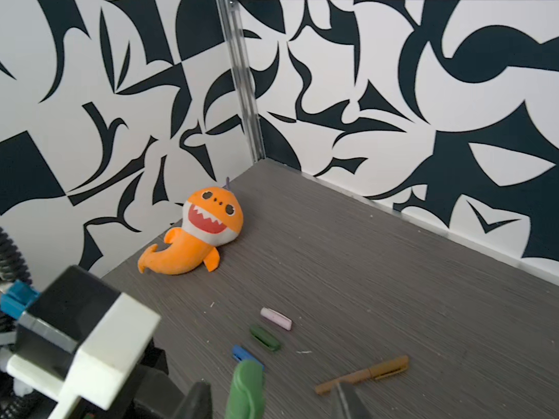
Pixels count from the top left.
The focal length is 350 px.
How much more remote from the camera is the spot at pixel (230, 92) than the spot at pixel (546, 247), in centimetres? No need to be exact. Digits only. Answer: 30
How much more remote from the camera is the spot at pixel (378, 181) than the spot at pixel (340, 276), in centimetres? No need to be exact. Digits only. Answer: 13
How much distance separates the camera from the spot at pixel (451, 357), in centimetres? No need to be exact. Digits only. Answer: 50
